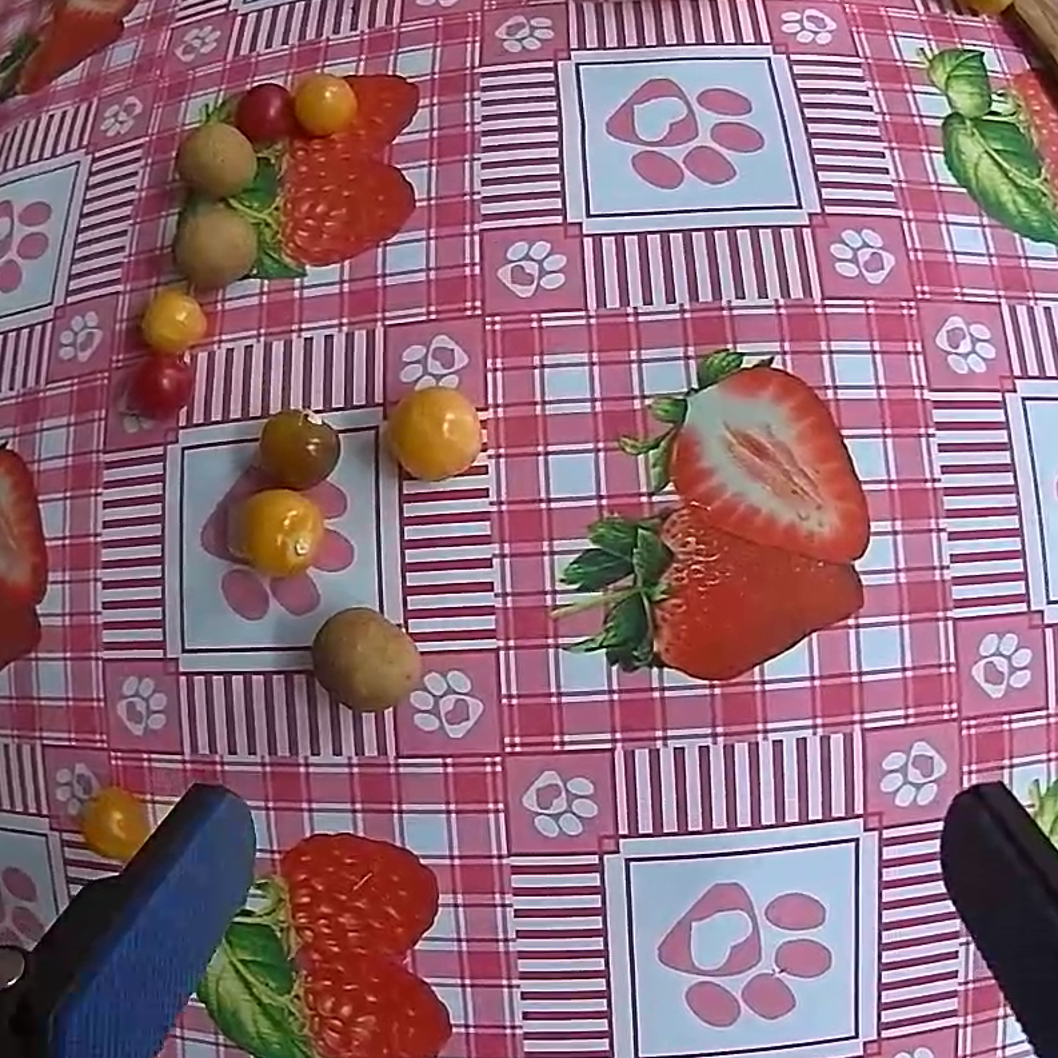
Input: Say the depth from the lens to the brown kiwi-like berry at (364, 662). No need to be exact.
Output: 20 centimeters
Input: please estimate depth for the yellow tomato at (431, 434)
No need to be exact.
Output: 21 centimeters
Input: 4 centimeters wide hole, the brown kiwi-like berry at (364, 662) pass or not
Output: yes
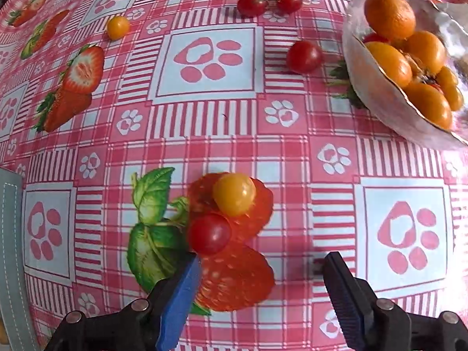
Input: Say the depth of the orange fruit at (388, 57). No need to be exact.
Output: 11 centimeters
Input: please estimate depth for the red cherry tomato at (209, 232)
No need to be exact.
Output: 12 centimeters
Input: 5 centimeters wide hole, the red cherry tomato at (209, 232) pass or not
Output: yes
